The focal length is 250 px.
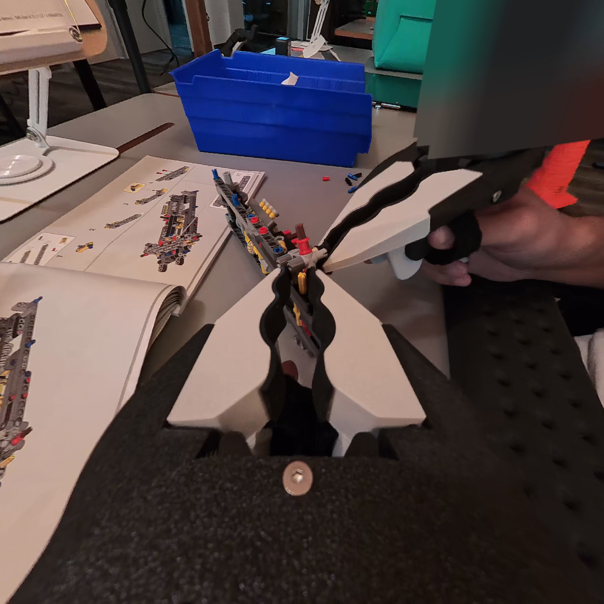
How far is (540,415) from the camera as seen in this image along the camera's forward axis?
0.169 meters

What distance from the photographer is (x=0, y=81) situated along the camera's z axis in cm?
246.4

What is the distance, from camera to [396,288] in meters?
0.262

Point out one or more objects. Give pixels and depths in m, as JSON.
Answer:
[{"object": "grey worktop", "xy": [294, 176], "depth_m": 0.398}, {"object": "brown axle", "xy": [300, 230], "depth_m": 0.141}, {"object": "chassis", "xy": [251, 225], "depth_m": 0.191}, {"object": "open manual", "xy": [137, 212], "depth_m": 0.310}]

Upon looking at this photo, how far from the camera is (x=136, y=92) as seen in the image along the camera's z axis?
9.113 ft

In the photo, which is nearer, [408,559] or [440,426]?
[408,559]

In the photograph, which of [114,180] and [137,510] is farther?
[114,180]

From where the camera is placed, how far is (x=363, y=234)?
145 millimetres

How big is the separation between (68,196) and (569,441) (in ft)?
1.788

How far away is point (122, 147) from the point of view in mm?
424

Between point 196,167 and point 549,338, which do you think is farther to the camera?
point 196,167

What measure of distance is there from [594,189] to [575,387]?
300.5cm

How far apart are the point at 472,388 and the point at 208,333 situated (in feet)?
0.616

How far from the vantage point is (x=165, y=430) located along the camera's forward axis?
62 mm

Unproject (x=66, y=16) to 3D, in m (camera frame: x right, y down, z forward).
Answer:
(-0.273, -0.331, 0.294)

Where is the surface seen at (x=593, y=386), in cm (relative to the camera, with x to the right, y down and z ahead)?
(21.1, 6.2, 18.4)

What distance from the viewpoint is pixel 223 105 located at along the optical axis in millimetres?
371

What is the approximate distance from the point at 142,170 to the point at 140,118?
24.1 cm
